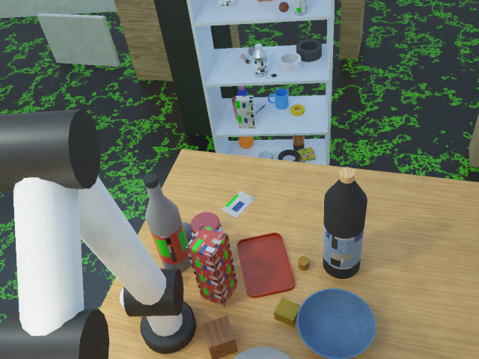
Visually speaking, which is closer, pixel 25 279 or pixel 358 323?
pixel 25 279

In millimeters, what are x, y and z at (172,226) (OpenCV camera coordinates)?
(-150, 105, 1110)

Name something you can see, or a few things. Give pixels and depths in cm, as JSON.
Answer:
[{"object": "box", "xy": [212, 265], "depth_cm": 103.2}, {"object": "tray", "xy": [265, 265], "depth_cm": 121.4}]

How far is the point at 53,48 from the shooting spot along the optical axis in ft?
11.679

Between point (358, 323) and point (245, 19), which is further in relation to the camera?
point (245, 19)

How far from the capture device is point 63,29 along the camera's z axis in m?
3.413

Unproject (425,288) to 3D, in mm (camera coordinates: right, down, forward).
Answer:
(423, 247, 1129)

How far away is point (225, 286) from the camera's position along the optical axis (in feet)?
3.669

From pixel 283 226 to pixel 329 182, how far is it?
0.199 meters

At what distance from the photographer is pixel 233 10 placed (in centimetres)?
203.4

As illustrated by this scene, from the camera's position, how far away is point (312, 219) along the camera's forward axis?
130.3cm

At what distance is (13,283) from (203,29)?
144.9cm

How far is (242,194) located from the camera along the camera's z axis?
139.2 centimetres

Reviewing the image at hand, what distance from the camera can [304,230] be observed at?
128.0 centimetres

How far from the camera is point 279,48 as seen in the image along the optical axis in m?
2.345

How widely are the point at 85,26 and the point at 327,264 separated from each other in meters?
2.795

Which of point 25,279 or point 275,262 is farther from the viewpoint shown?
point 275,262

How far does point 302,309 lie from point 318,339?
0.235ft
